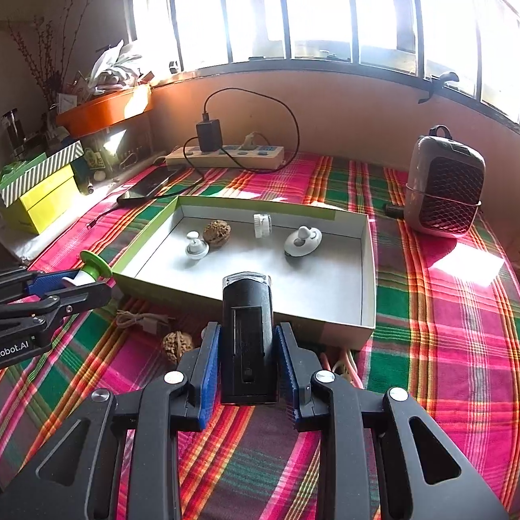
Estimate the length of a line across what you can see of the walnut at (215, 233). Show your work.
Actual size ≈ 3.1 cm
Edges: (207, 242), (227, 223)
Size in pixels = √((227 - 207)² + (242 - 223)²) = 28 px
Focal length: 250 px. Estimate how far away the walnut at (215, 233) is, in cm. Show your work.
Distance from the camera = focal length · actual size / size in pixels = 250 · 3.1 / 28 = 27.7 cm
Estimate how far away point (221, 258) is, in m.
0.267
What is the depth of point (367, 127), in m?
0.407
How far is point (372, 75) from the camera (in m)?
0.320
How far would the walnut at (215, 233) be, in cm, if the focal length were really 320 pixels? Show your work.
Distance from the camera = focal length · actual size / size in pixels = 320 · 3.1 / 28 = 35.4 cm
